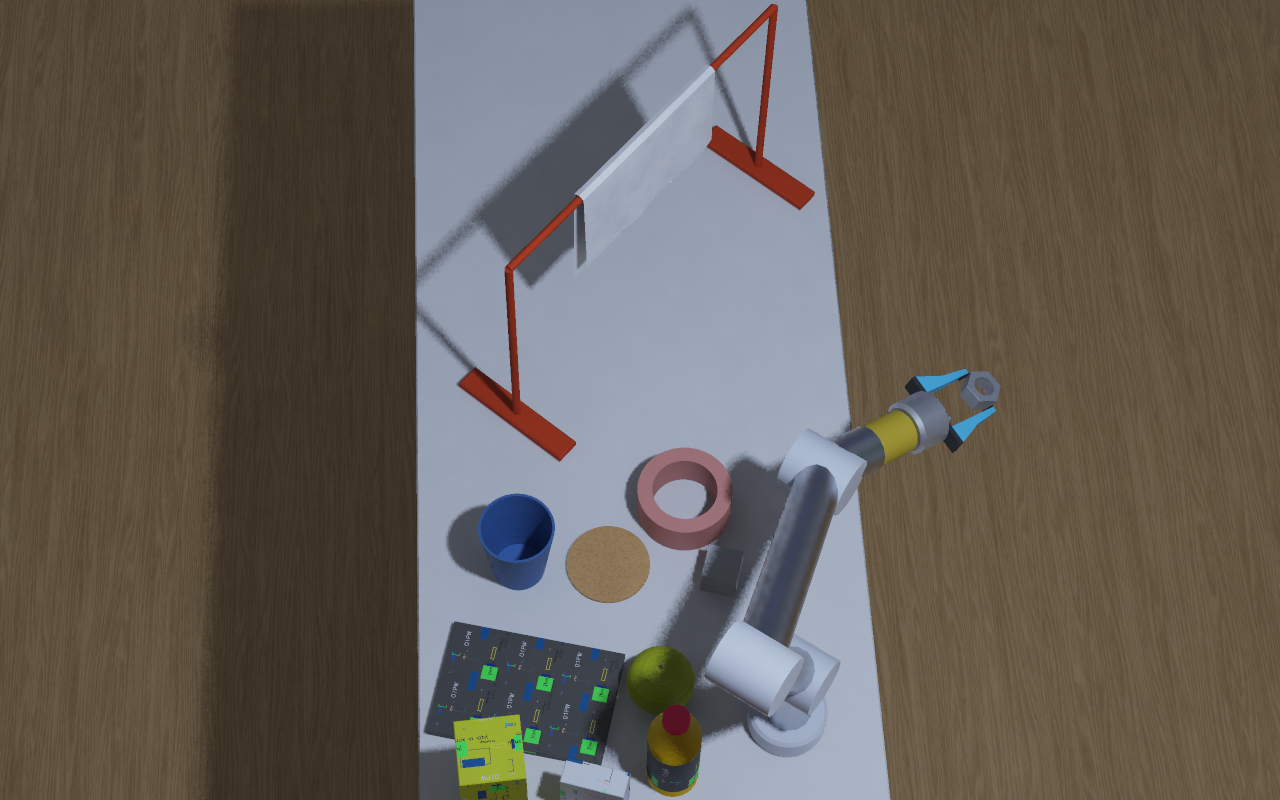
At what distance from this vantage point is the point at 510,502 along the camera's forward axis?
278.8 centimetres

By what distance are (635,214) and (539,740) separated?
0.613 m

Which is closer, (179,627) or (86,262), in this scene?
(179,627)

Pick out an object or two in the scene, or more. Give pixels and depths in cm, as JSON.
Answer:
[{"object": "block", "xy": [721, 570], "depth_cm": 280.5}, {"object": "box", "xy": [593, 782], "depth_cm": 263.6}]

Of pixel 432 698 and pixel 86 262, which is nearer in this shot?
pixel 432 698

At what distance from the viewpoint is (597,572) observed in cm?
284.2

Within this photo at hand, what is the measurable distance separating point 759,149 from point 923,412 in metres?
0.528

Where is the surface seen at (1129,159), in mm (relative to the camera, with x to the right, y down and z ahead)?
(859, -422, 4294)

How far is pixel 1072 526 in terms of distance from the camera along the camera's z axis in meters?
3.942

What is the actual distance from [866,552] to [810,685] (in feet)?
4.371

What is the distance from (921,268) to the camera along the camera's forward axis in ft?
13.704

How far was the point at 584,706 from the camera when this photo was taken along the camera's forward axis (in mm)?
2755

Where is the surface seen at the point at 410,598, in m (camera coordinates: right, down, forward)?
(-0.362, 0.313, 3.862)

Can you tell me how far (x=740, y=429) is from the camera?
2.941 meters

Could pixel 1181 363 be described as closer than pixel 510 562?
No

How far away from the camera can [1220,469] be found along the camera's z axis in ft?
13.114

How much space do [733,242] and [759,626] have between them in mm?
784

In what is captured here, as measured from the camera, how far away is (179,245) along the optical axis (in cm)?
417.6
